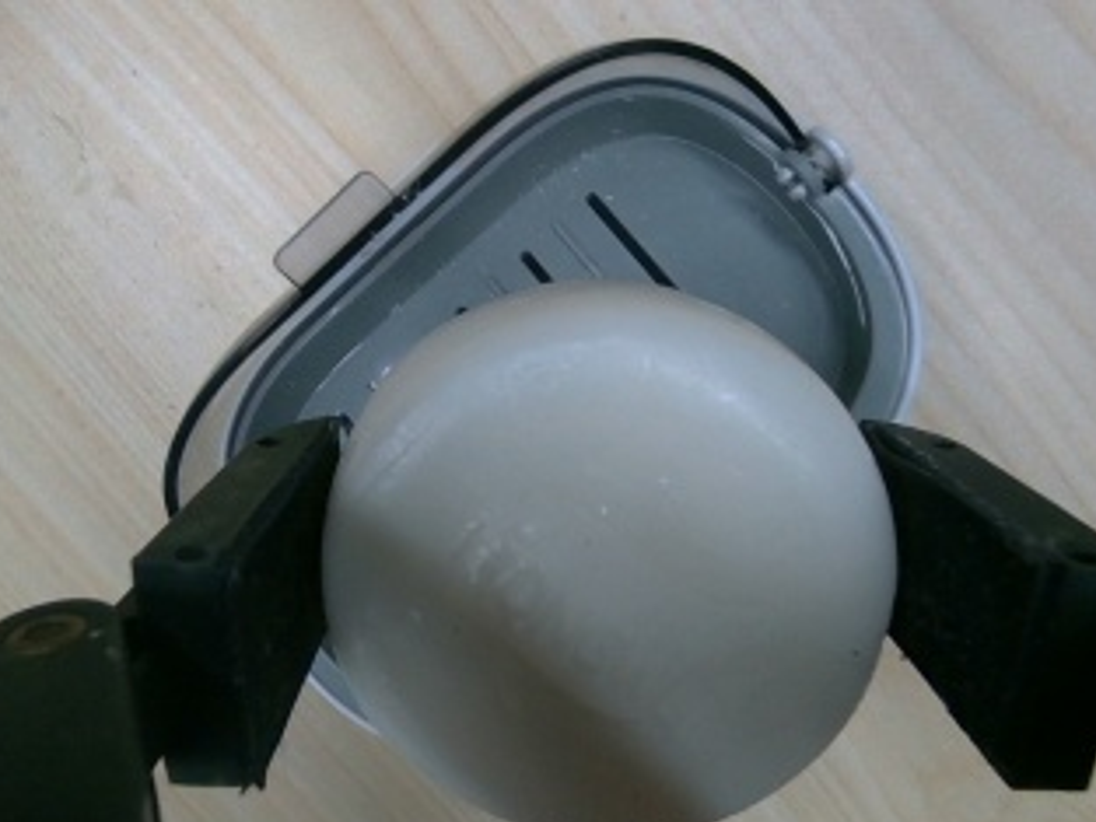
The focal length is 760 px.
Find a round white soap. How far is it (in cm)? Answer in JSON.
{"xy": [611, 522], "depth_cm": 7.2}
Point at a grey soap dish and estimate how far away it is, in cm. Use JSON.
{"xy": [639, 173], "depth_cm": 16.4}
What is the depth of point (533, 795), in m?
0.077
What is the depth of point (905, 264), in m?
0.164
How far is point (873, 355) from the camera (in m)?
0.165
